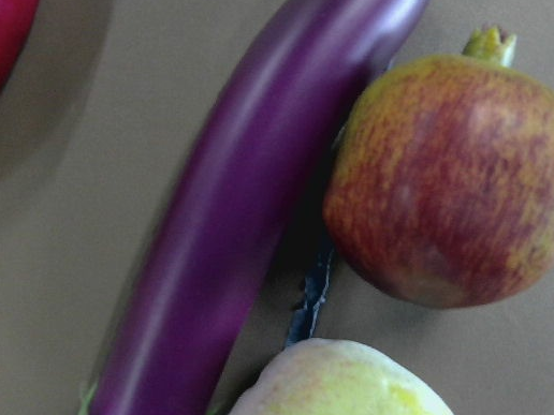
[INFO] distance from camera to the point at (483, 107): 12.2cm
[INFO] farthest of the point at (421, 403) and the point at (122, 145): The point at (122, 145)
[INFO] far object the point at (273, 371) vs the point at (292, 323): The point at (292, 323)
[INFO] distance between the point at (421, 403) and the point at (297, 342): 4.8cm
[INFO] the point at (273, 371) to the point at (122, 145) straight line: 10.2cm
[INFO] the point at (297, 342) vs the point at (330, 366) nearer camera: The point at (330, 366)
